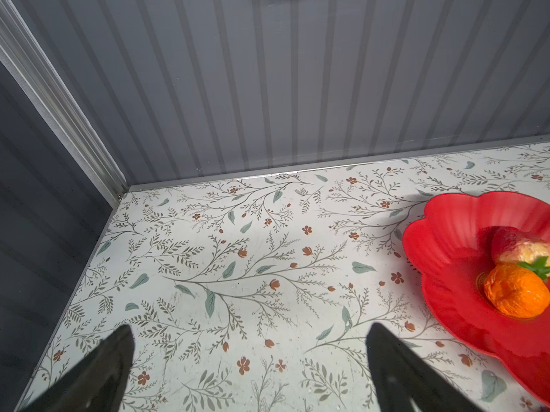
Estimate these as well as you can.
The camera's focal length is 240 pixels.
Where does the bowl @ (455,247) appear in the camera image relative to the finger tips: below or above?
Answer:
The bowl @ (455,247) appears above the finger tips in the camera image.
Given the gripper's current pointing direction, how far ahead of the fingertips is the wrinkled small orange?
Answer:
Estimated 0.125 m.
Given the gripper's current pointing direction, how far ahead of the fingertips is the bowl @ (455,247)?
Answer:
Estimated 0.213 m.
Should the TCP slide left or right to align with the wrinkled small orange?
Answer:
Right, as far as I can tell.
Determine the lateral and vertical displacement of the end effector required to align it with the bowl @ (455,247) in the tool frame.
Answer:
It's 0.302 m right and 0.120 m down in the gripper's frame.
